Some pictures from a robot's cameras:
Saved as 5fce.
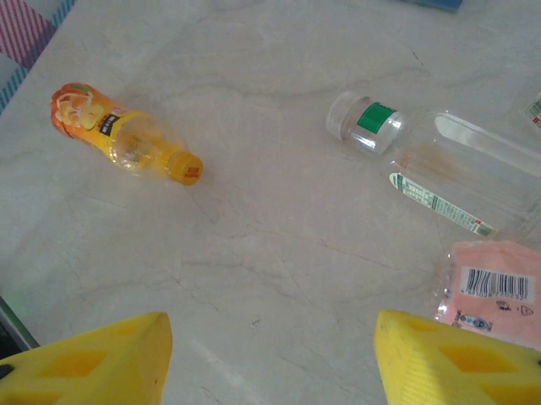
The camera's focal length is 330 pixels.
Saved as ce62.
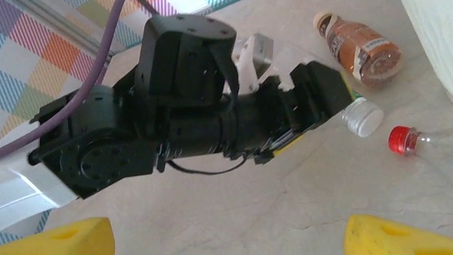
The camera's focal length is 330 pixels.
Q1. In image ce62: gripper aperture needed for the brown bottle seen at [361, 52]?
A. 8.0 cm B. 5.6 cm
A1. B.

